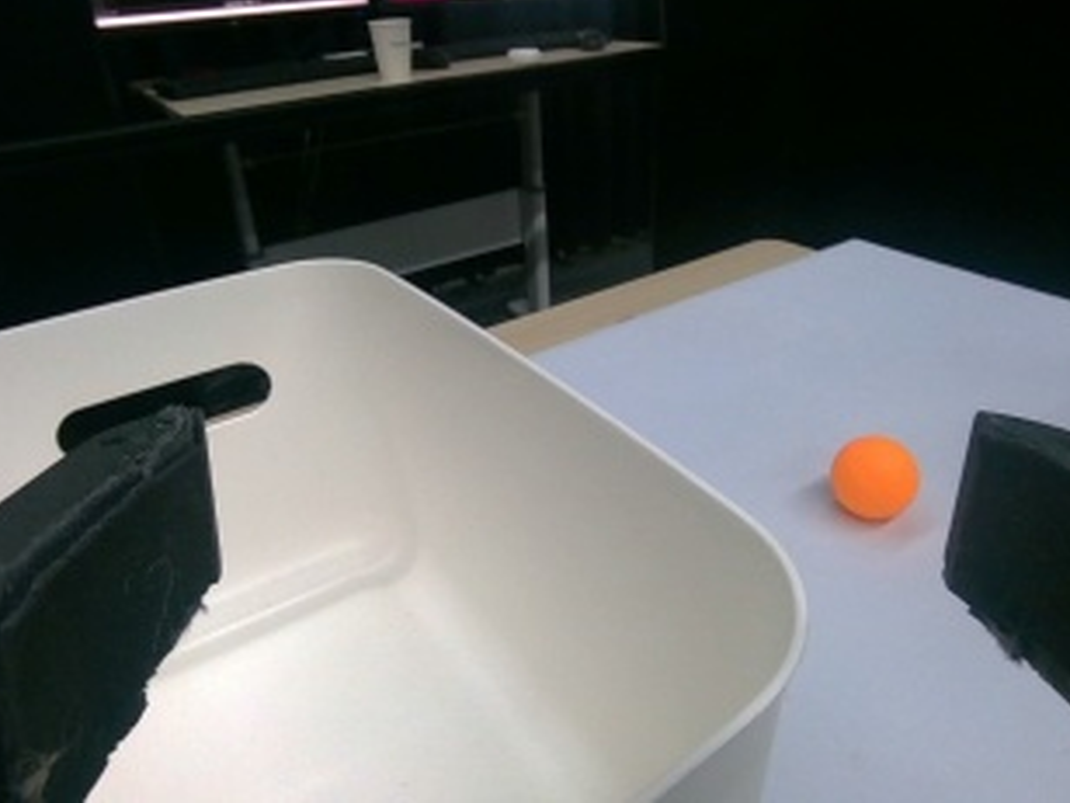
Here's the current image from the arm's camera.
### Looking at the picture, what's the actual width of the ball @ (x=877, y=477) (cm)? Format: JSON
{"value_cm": 4.3}

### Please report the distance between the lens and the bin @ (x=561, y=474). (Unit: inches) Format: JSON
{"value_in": 8.8}

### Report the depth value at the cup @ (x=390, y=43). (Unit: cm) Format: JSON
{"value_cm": 148.9}

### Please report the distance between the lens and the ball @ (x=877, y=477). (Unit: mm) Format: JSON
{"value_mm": 359}

